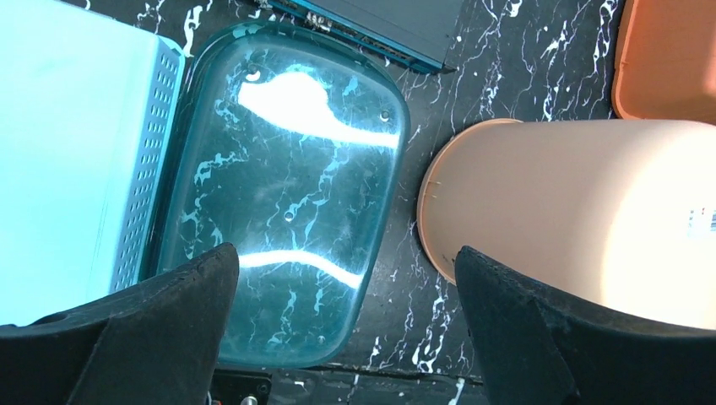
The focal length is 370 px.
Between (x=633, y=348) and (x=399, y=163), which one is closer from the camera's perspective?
(x=633, y=348)

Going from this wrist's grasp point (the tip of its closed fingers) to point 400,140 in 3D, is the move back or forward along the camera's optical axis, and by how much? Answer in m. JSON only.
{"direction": "forward", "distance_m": 0.219}

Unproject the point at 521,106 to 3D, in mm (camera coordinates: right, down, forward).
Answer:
(233, -137, 498)

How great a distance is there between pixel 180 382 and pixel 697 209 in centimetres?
35.1

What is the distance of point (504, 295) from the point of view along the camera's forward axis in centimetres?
10.2

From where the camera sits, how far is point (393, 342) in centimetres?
49.8

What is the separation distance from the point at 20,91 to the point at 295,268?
11.64 inches

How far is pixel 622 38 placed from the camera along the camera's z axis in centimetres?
52.5

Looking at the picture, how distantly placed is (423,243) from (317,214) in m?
0.14

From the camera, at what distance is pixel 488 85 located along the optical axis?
0.48 meters

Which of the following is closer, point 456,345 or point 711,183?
point 711,183

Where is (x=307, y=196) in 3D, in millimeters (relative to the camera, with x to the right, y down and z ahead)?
(-52, -12, 431)

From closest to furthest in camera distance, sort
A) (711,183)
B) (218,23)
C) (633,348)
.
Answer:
(633,348)
(711,183)
(218,23)

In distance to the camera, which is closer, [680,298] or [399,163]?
[680,298]

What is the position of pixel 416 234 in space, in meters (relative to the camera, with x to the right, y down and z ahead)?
(0.086, 0.038, 0.482)

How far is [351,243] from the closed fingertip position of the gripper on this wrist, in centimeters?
30.3

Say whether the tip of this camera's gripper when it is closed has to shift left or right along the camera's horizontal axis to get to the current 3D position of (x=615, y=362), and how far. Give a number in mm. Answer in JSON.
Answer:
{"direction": "right", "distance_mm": 46}

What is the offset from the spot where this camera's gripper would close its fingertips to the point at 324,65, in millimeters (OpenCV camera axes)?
(-23, -150, 193)

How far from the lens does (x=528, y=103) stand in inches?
19.70

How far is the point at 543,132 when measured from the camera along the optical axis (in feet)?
1.20

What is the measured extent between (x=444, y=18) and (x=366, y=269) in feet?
0.96

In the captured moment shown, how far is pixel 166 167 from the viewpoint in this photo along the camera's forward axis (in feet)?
1.24

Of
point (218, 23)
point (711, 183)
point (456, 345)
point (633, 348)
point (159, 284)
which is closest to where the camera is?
point (633, 348)

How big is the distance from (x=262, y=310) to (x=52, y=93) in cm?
29.3

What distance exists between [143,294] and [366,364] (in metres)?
0.45

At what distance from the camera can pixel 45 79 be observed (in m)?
0.27

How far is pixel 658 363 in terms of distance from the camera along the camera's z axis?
0.168 feet
